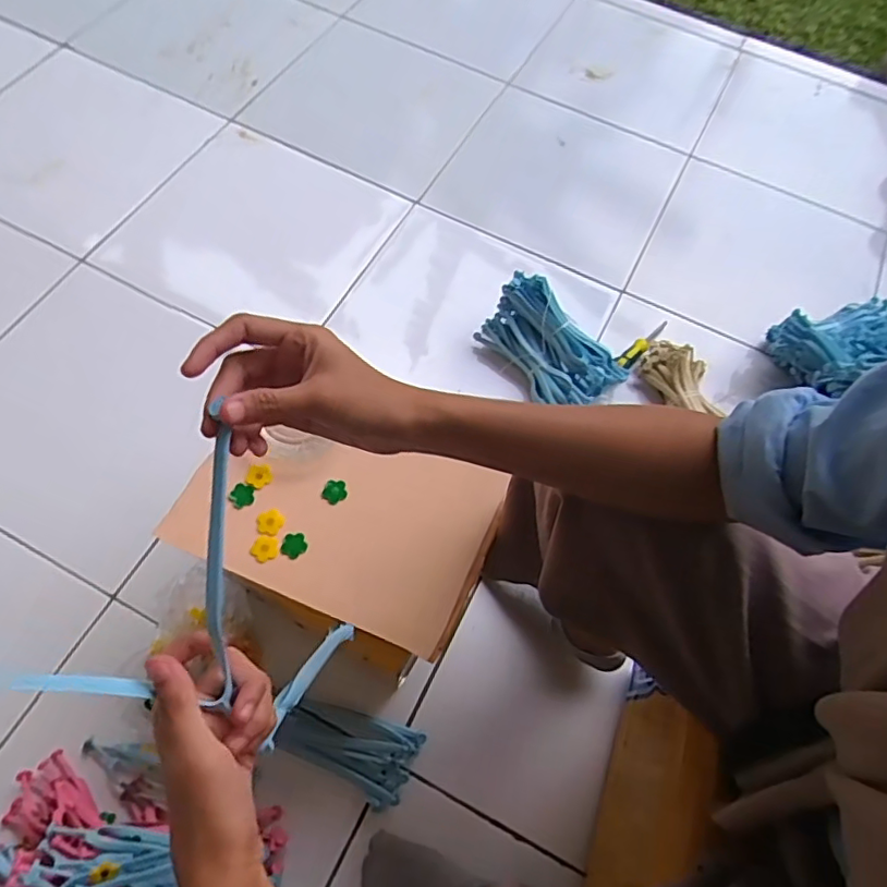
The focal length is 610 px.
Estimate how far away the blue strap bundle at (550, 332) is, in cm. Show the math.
Endpoints: (501, 288), (602, 397)
Physical span ≈ 21.9 cm
Apparent span = √((602 - 501)² + (397 - 288)²) = 149 px
Distance from the camera = focal length × physical span / apparent span = 610 × 21.9 / 149 = 89.7 cm
